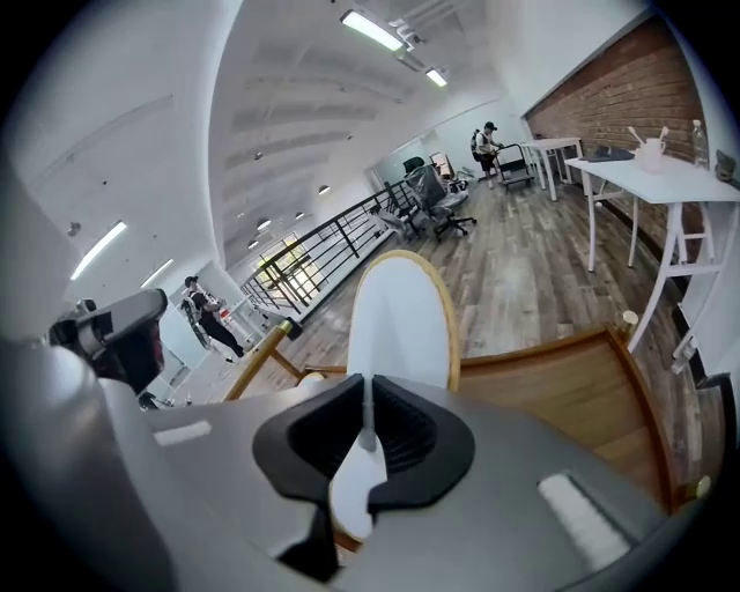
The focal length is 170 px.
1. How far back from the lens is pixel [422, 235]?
Around 285.8 cm.
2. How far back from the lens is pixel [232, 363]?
Around 259.5 cm.
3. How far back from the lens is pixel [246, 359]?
Around 243.0 cm.
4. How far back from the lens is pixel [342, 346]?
Around 157.2 cm.
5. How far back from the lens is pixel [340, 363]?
Around 138.2 cm.
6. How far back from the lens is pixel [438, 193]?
Around 224.4 cm.
